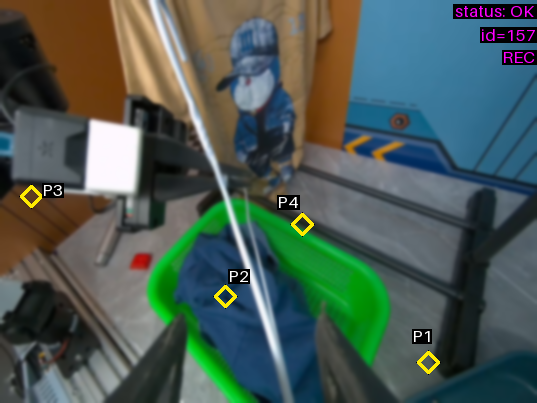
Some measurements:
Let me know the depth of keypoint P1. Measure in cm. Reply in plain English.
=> Keypoint P1 sits about 38.5 centimeters away.
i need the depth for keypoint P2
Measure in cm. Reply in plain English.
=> It's about 37.3 centimeters away.
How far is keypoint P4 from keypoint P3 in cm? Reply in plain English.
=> roughly 74.0 centimeters
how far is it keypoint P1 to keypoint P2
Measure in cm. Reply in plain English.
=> That's roughly 33.8 centimeters.
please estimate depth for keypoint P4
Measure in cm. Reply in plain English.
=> 55.4 centimeters.
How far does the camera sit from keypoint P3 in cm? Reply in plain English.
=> 57.3 centimeters or so.
